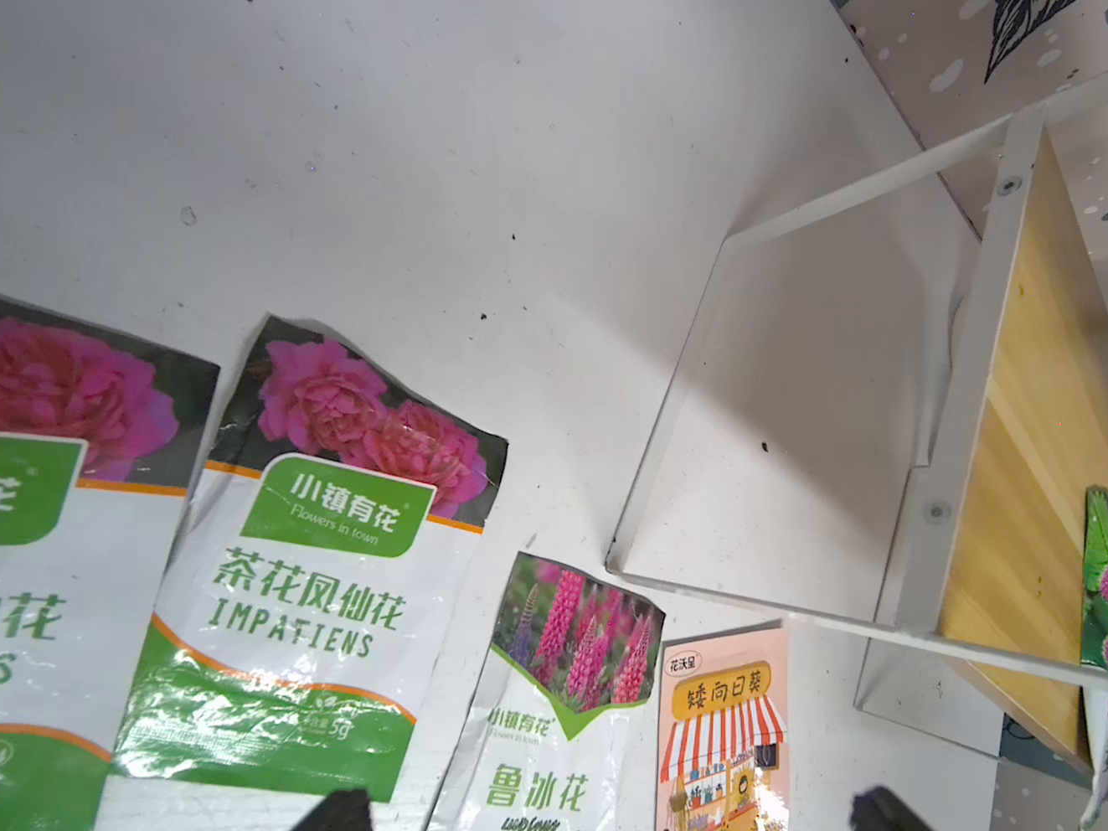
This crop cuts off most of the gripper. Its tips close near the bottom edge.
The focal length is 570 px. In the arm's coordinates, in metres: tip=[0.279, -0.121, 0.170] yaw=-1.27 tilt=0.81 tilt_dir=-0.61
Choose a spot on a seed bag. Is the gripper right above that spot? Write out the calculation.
Seed bag: pixel (348, 483)
Spot straight below the gripper: (350, 630)
Gap right in the picture ≈ -0.001 m
Gap up in the picture ≈ 0.053 m
Picture right, in the arm's axes = (cos(yaw), sin(yaw)) = (cos(-1.27), sin(-1.27)) = (0.296, -0.955)
Picture up, in the arm's axes = (-sin(yaw), cos(yaw)) = (0.955, 0.296)
Move = gap right × picture right + gap up × picture up = -0.001 × (0.296, -0.955) + 0.053 × (0.955, 0.296) = (0.050, 0.017) m
Goal = tip + move = (0.279, -0.121) + (0.050, 0.017) = (0.329, -0.104) m
Distance to move = √(0.050² + 0.017²) = 0.053 m
Lined up (within 0.02 m)? 0.053 ≥ 0.02, so no
